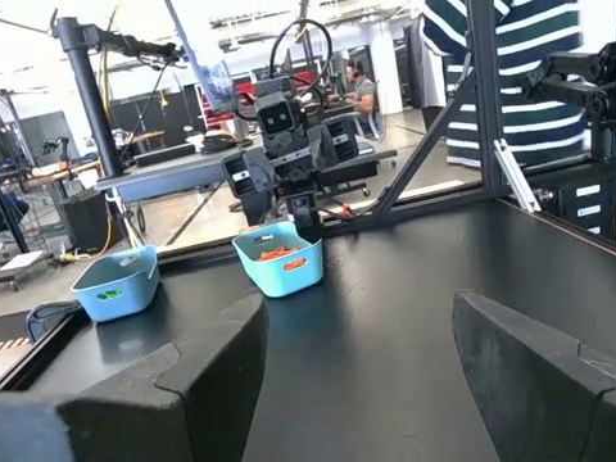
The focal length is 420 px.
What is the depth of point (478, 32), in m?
0.66
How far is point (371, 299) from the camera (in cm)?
49.6
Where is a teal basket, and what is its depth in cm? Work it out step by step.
Pixel: (285, 275)
Edge pixels: (247, 271), (319, 242)
Apparent span = √((319 - 247)² + (271 - 242)²) = 78 px
Real span ≈ 10.3 cm
Distance = focal length × real span / apparent span = 420 × 10.3 / 78 = 55.5 cm
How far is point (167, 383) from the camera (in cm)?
6.0
